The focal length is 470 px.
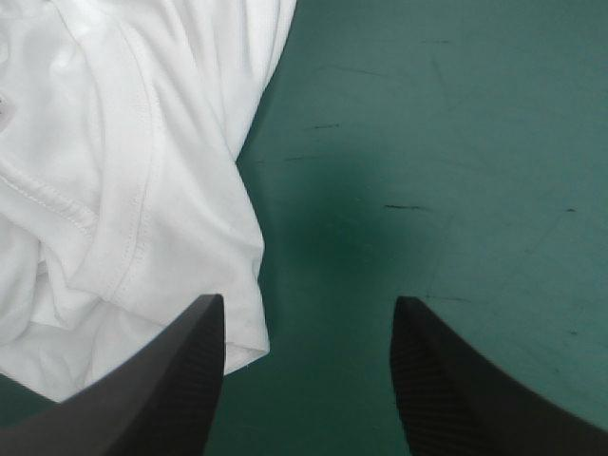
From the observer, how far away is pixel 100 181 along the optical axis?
0.211 metres

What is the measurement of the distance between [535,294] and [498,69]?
10.6cm

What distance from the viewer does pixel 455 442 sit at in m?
0.077

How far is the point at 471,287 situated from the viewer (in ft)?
0.738

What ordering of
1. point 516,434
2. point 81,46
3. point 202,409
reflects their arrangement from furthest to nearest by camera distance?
point 81,46 > point 202,409 > point 516,434

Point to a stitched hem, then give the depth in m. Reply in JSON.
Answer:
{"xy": [143, 190], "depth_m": 0.207}

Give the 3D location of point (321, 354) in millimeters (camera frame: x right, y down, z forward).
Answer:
(9, 74, 233)

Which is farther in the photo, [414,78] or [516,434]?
[414,78]

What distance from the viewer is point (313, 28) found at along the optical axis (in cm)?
21.8

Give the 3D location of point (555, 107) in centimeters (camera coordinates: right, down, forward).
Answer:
(11.4, -4.5, 21.5)

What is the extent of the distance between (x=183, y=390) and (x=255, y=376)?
15.8cm

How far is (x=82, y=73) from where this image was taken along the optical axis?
8.10 inches

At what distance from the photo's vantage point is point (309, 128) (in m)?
0.223

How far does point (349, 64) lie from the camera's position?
0.218 metres

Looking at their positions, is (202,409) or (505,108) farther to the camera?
(505,108)

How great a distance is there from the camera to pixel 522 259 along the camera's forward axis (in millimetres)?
222

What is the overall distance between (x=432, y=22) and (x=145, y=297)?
181 mm

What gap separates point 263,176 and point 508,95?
11.9 centimetres
